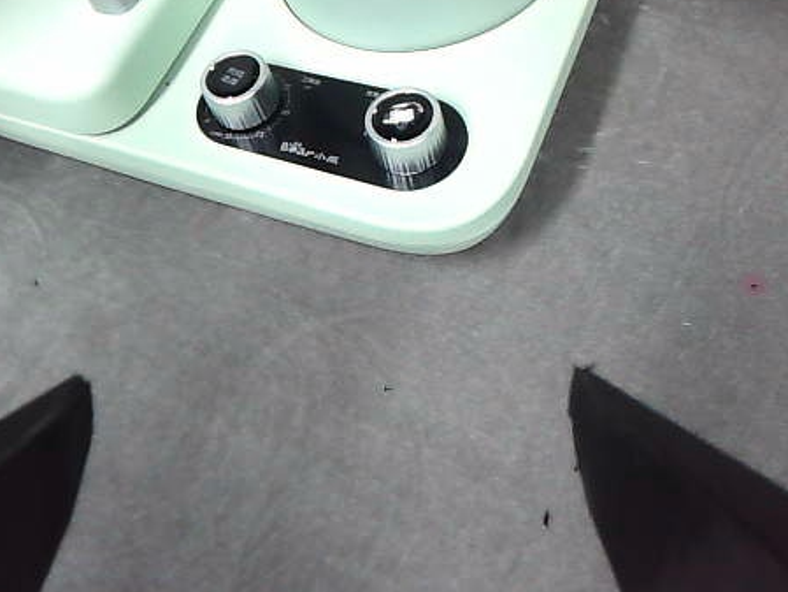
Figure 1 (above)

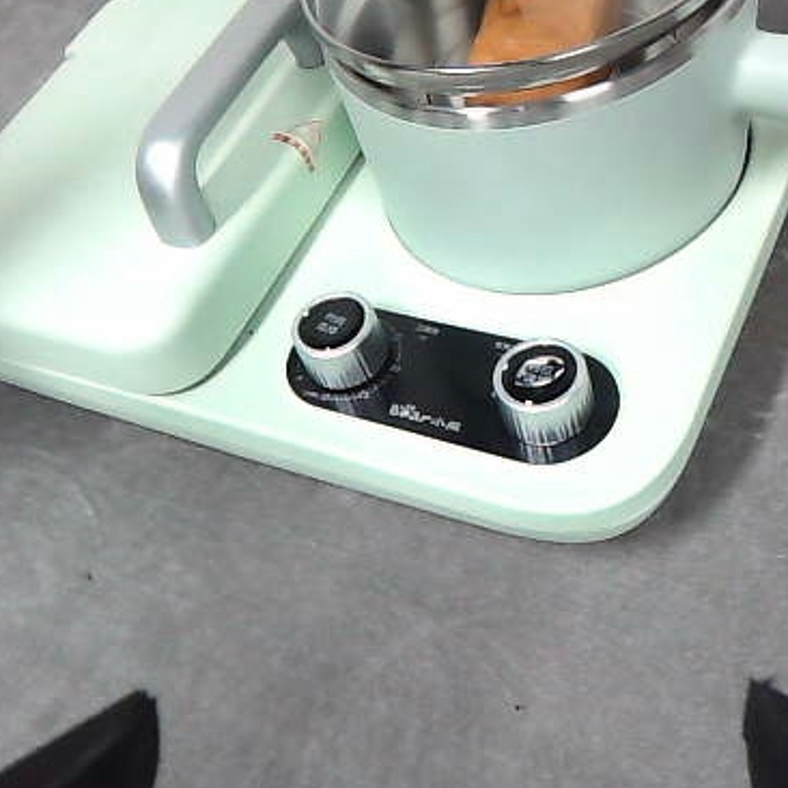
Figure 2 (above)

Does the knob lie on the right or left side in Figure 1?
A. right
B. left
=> B
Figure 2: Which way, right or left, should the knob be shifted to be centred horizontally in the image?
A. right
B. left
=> B
